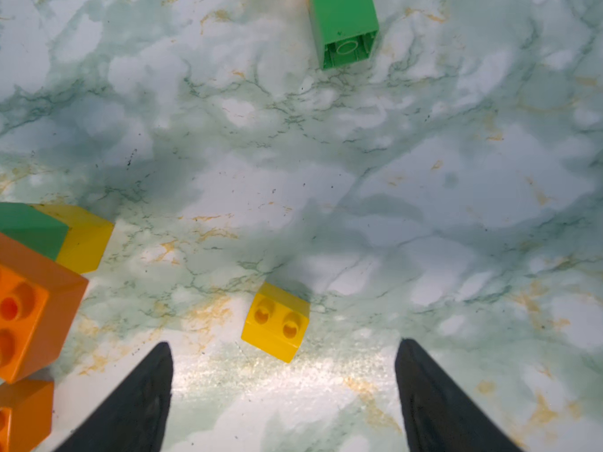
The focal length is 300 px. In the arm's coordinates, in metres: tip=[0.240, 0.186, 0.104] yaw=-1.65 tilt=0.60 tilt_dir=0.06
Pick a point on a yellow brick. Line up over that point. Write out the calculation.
Yellow brick: at (279, 315)
Going straight down, the gripper lands at: (289, 307)
Gap right in the image ≈ -0.006 m
Gap up in the image ≈ -0.003 m
Image right, in the arm's axes = (cos(yaw), sin(yaw)) = (cos(-1.65), sin(-1.65)) = (-0.079, -0.997)
Image up, in the arm's axes = (-sin(yaw), cos(yaw)) = (0.997, -0.079)
Move = gap right × image right + gap up × image up = -0.006 × (-0.079, -0.997) + (-0.003) × (0.997, -0.079) = (-0.003, 0.006) m
Target = tip + move = (0.240, 0.186) + (-0.003, 0.006) = (0.237, 0.192) m
Length of the move = √((-0.003)² + 0.006²) = 0.007 m
Lined up already (within 0.02 m)? 0.007 < 0.02, so yes
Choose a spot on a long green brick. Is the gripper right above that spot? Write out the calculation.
Long green brick: at (344, 19)
Going straight down, the gripper lands at: (289, 307)
Gap right in the image ≈ 0.030 m
Gap up in the image ≈ 0.147 m
Image right, in the arm's axes = (cos(yaw), sin(yaw)) = (cos(-1.65), sin(-1.65)) = (-0.079, -0.997)
Image up, in the arm's axes = (-sin(yaw), cos(yaw)) = (0.997, -0.079)
Move = gap right × image right + gap up × image up = 0.030 × (-0.079, -0.997) + 0.147 × (0.997, -0.079) = (0.144, -0.042) m
Target = tip + move = (0.240, 0.186) + (0.144, -0.042) = (0.384, 0.144) m
Length of the move = √(0.144² + (-0.042)²) = 0.150 m
Lined up (within 0.02 m)? 0.150 ≥ 0.02, so no
